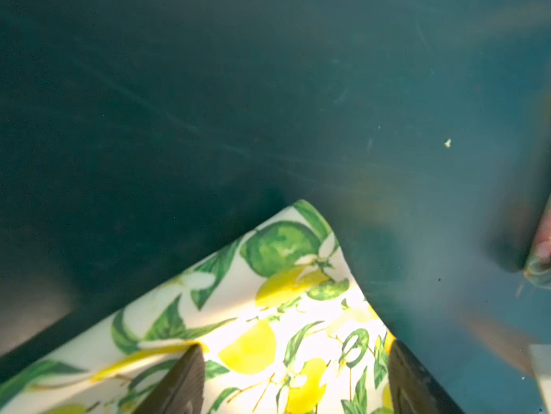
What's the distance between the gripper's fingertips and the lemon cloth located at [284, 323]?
0.7 centimeters.
